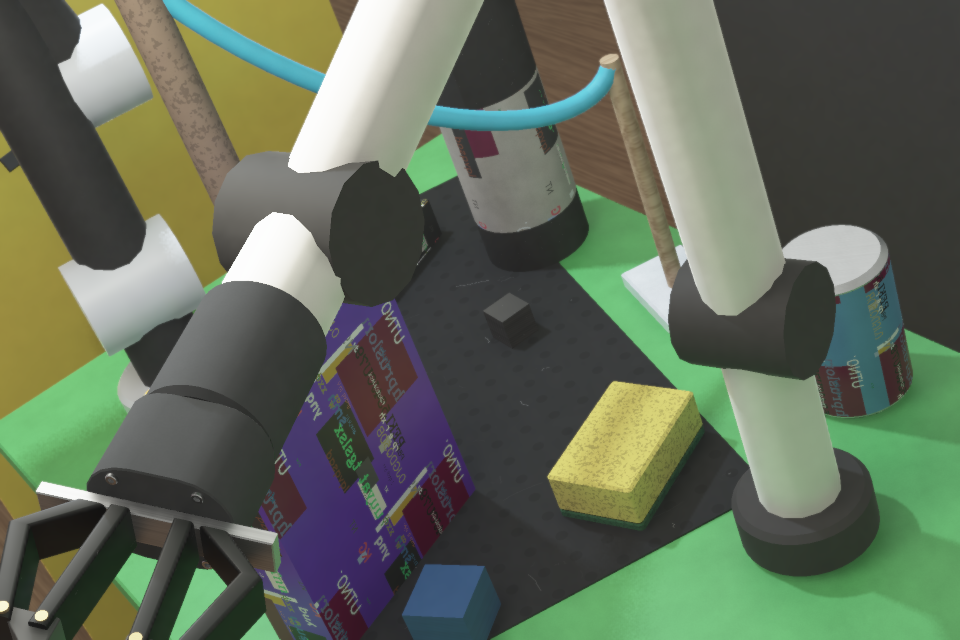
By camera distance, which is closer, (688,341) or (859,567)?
(688,341)

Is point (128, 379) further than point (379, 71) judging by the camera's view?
Yes

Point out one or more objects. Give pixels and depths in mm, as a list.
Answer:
- block [452,604]: 1003 mm
- can [863,322]: 1027 mm

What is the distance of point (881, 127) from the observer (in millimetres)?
1542

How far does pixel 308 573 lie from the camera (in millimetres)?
1006

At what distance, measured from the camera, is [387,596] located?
1072 millimetres

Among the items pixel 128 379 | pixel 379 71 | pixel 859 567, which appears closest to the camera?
pixel 379 71

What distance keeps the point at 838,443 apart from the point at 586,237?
35.0 centimetres

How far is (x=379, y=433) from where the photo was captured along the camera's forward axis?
3.429 feet

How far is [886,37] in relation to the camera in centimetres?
146.1

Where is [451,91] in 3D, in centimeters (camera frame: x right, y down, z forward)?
(-2.2, -17.3, 124.0)

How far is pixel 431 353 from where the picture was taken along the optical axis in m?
1.283

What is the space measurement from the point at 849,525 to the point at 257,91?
0.893m

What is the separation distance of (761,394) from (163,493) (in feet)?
1.374

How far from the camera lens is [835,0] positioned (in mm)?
1490

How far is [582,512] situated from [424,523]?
107 mm

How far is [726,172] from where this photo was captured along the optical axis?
83.1cm

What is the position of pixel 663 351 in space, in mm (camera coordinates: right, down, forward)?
(134, 23, 1197)
